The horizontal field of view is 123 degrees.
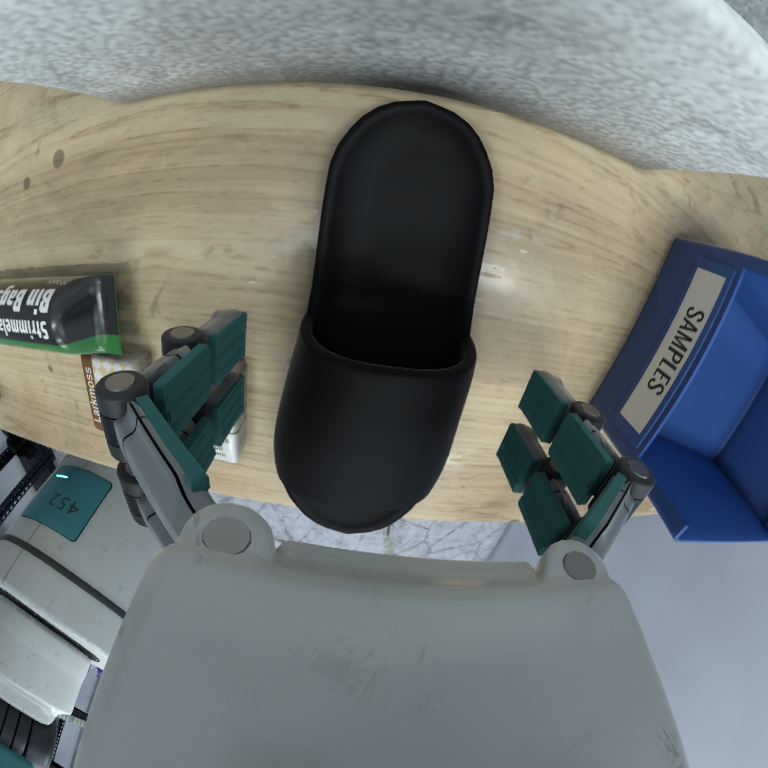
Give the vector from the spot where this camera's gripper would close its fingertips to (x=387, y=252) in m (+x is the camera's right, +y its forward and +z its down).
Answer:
(0.001, 0.016, -0.066)

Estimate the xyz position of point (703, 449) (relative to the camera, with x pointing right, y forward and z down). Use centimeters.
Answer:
(32.7, 25.7, 6.7)

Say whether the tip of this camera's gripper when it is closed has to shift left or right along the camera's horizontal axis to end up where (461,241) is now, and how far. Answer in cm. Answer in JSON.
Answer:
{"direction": "right", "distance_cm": 3.7}

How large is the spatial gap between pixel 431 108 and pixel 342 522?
0.256m

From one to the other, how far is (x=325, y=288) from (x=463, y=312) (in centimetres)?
7.0

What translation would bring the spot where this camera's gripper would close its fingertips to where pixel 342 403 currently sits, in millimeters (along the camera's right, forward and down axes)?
(-17, -6, 5)

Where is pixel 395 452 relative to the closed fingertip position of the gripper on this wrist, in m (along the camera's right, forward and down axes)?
(0.005, 0.013, 0.029)

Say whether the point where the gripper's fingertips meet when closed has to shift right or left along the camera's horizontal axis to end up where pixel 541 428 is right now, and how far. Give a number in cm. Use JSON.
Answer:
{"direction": "right", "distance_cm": 6.1}

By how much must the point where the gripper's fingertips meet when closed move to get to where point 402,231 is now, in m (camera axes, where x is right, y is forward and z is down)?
(0.008, 0.011, -0.076)

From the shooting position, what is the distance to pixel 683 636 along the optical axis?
463 millimetres

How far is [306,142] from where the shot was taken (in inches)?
6.04

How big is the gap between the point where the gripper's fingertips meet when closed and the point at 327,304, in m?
0.058

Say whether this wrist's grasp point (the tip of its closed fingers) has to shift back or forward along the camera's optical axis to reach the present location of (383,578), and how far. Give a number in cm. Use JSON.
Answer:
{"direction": "back", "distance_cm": 10.1}

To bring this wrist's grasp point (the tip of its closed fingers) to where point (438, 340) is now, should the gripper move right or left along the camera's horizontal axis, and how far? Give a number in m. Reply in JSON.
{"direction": "right", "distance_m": 0.028}

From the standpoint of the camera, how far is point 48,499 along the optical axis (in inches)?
12.74

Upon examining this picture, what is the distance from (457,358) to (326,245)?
89 millimetres

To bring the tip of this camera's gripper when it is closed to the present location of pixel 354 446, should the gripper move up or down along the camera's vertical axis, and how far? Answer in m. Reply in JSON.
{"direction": "down", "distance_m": 0.026}

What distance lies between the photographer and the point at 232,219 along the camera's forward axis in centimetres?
17.2

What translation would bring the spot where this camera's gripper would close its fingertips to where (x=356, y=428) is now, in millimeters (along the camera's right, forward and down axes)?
(-12, 2, 16)

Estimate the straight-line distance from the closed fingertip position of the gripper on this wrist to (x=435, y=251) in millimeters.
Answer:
73
